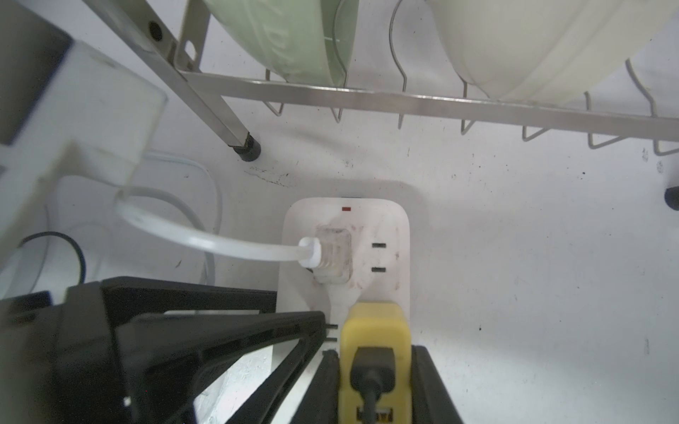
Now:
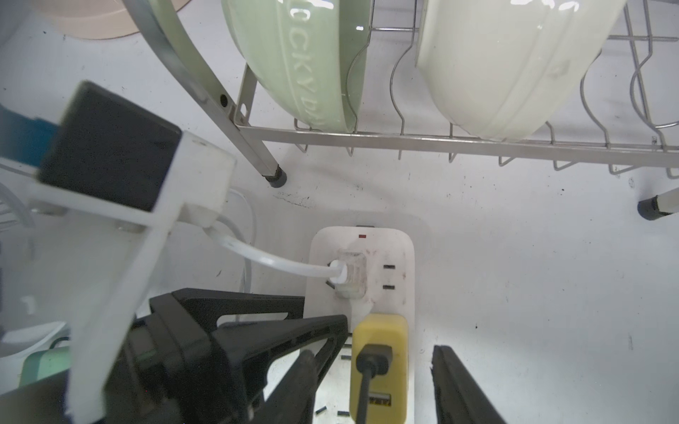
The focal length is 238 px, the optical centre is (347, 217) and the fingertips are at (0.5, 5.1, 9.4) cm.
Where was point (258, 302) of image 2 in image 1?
[217, 296]
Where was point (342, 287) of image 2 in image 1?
[320, 271]
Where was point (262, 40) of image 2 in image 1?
out of view
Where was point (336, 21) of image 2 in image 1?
out of view
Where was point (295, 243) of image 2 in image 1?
[271, 229]
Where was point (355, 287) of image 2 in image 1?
[337, 270]
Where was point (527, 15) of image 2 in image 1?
out of view
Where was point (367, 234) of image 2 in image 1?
[352, 207]
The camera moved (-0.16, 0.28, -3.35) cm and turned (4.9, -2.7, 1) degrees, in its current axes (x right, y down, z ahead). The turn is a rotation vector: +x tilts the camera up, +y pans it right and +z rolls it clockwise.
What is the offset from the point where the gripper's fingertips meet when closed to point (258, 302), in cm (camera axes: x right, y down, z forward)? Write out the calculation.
In image 1: (217, 296)
Lens distortion: small
Without the rotation = (217, 296) rotated by (-4.9, 2.7, -1) degrees = (229, 319)
Parallax in x = 229 − 258 = -29 px
Pixels from centre = 229 − 347 = -118 px
Depth = (focal length × move right − pixels from centre × move ahead) / parallax = (238 × (-0.16) − (-118) × (-3.35)) / (-29) = (-38.08 − 395.3) / (-29) = -433.38 / (-29) = 14.9 cm
Right of the camera ≈ -5.6 cm
Down from the camera ≈ 5.0 cm
From the fingertips = (right, down, depth) − fingertips = (-5.6, 5.0, 14.9) − (0.5, 5.1, 9.4) = (-6.1, -0.1, 5.5) cm
If I closed now, would that point be between the fingertips? no
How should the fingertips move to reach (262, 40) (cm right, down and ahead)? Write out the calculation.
In image 1: out of view, so can't triangulate
Estimated depth ≈ 10.2 cm
Right of the camera ≈ -3.7 cm
Down from the camera ≈ -7.1 cm
From the fingertips = (right, down, depth) − fingertips = (-3.7, -7.1, 10.2) − (0.5, 5.1, 9.4) = (-4.2, -12.2, 0.8) cm
If I closed now, would that point be between the fingertips? no
